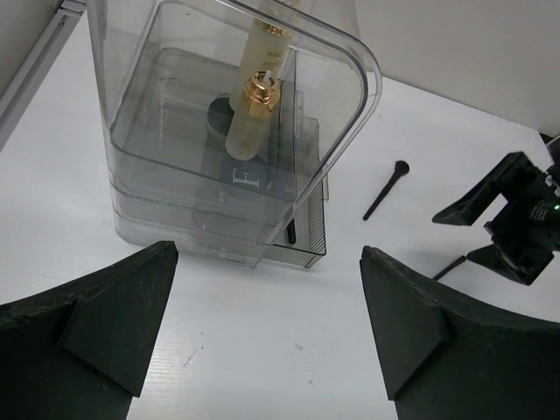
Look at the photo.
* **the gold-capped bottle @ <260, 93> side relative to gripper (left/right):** Left.
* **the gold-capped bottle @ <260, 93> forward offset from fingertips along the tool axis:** 0.22 m.
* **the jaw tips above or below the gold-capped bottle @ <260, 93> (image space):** Below.
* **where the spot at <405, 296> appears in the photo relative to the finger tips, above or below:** Below.
